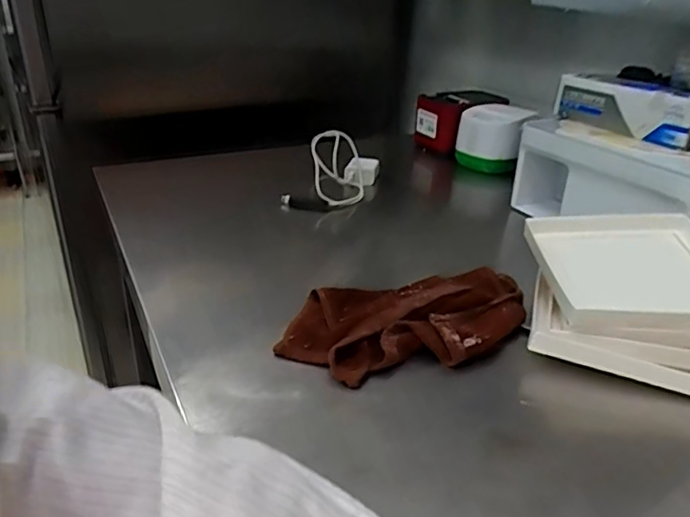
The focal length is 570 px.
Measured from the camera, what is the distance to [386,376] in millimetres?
527

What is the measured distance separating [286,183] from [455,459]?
87.1cm

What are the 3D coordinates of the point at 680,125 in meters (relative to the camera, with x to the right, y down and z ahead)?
(0.412, -0.163, 0.696)

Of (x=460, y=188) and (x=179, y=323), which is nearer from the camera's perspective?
(x=460, y=188)

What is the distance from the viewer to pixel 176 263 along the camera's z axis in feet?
4.543

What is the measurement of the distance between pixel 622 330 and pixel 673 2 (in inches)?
20.11

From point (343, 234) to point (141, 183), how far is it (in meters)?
0.513

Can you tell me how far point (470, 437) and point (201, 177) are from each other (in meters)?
0.853

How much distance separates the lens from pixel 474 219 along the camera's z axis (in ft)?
3.510

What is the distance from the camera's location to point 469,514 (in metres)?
0.393

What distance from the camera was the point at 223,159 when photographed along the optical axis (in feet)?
3.646

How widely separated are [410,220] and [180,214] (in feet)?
1.673

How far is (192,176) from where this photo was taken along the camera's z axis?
1.142 metres

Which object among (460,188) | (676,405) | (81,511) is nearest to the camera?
(81,511)

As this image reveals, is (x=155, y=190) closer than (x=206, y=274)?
Yes

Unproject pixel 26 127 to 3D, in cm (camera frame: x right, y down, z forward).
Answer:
(-136.9, -56.5, 243.9)

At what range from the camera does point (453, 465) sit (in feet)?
1.431

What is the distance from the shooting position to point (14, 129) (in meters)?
2.506

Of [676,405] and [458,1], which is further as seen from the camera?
[458,1]

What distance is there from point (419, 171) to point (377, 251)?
21.9 centimetres

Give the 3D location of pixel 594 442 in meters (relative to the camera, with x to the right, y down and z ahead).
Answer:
(0.228, 0.168, 0.519)

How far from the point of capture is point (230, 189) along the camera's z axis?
47.02 inches

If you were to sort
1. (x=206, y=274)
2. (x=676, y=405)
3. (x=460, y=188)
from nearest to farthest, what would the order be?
(x=676, y=405)
(x=460, y=188)
(x=206, y=274)
